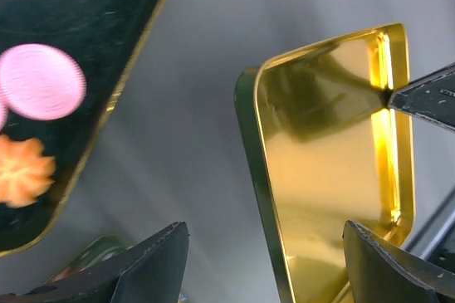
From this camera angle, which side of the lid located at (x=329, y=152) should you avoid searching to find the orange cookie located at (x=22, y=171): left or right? right
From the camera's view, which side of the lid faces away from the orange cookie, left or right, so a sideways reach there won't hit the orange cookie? right
